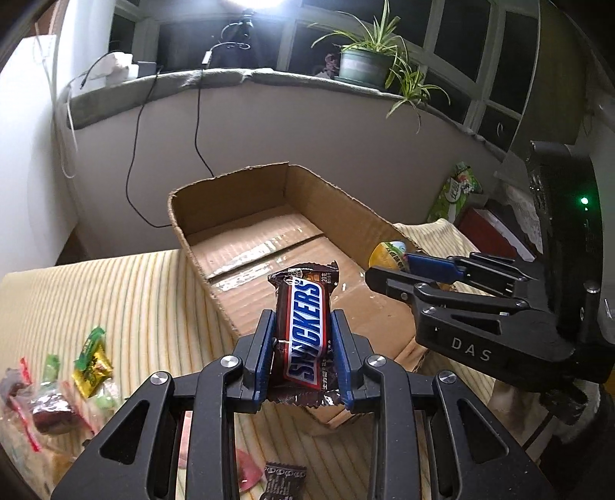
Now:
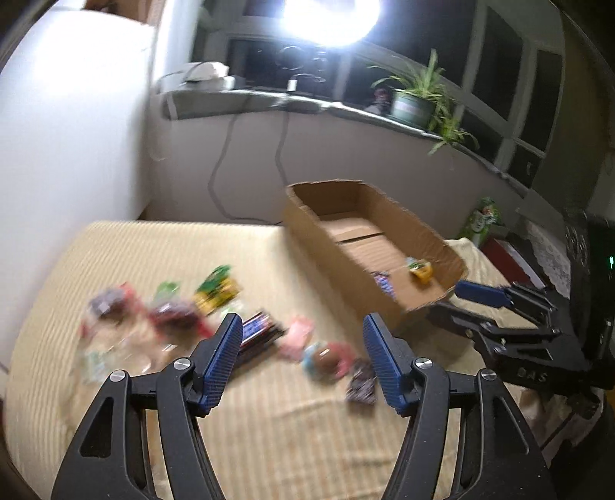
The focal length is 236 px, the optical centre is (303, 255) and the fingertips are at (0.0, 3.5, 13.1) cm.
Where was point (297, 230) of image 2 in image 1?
[187, 256]
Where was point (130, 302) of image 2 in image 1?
[22, 388]
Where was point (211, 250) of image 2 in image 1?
[92, 303]
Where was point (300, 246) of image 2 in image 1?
[195, 278]
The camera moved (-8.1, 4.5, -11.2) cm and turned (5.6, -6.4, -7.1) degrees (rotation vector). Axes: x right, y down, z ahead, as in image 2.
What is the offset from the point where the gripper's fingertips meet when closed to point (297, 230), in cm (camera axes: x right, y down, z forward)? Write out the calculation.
In image 1: (187, 256)
Lens distortion: too large to triangulate
Estimated depth ≈ 33.5 cm
Right of the camera = (x - centre x) · depth / focal length = (297 - 303) · 33.5 / 236 = -0.9 cm
Down from the camera = (y - centre y) · depth / focal length = (230 - 255) · 33.5 / 236 = -3.5 cm
From the fingertips = (right, down, depth) - fingertips = (-0.9, -3.5, 33.5) - (0.0, 3.5, 13.1) = (-0.9, -7.0, 20.4) cm
Is that point where the fingertips would close? no
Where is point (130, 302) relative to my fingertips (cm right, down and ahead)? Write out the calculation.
In image 1: (22, 388)
Lens distortion: too large to triangulate
Estimated depth ≈ 19.5 cm
Right of the camera ≈ -18.1 cm
Down from the camera ≈ 4.9 cm
From the fingertips = (right, down, depth) - fingertips = (-18.1, 4.9, 19.5) - (0.0, 3.5, 13.1) = (-18.1, 1.4, 6.4) cm
Is that point where the fingertips would close? no
